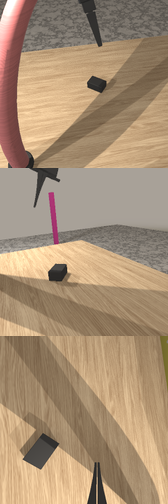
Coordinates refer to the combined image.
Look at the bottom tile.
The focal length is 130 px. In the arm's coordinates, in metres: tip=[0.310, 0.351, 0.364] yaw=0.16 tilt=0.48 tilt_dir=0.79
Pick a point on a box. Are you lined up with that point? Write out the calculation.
Box: at (41, 451)
Going straight down, the gripper lands at: (62, 447)
Offset right in the picture: about -0.061 m
Offset up in the picture: about -0.005 m
Picture right, in the arm's axes = (cos(yaw), sin(yaw)) = (cos(0.16), sin(0.16)) = (0.987, 0.159)
Picture up, in the arm's axes = (-sin(yaw), cos(yaw)) = (-0.159, 0.987)
Move = offset right * picture right + offset up * picture up = -0.061 * (0.987, 0.159) + (-0.005) * (-0.159, 0.987) = (-0.059, -0.015) m
Goal = tip + move = (0.310, 0.351) + (-0.059, -0.015) = (0.251, 0.336) m
Length of the move = sqrt((-0.059)^2 + (-0.015)^2) = 0.061 m
Lined up (within 0.02 m)? 0.061 >= 0.02, so no
